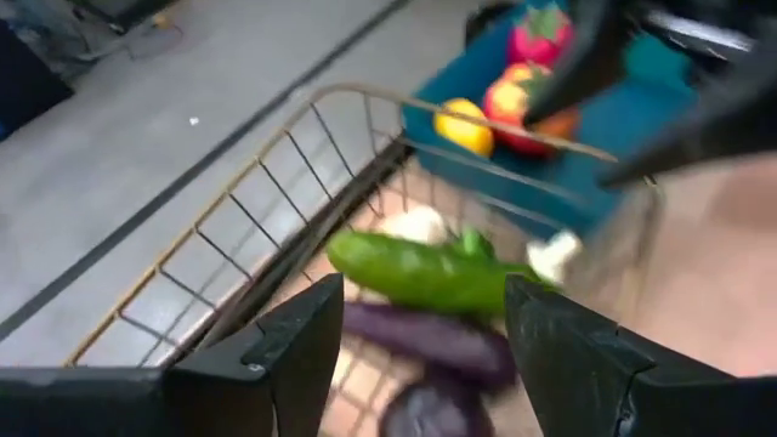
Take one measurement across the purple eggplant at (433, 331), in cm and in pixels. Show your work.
Physical size: about 3.0 cm
Edge pixels: (422, 360), (440, 316)
Apparent size = sqrt((440 - 422)^2 + (360 - 316)^2) = 48 px
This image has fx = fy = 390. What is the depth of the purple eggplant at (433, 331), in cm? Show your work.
Depth = focal length * physical size / apparent size = 390 * 3.0 / 48 = 24.4 cm
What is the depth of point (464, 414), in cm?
21.7
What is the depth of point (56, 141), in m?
1.920
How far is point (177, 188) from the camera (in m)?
1.600
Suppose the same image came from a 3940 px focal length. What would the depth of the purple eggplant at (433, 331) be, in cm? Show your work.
Depth = focal length * physical size / apparent size = 3940 * 3.0 / 48 = 246.2 cm
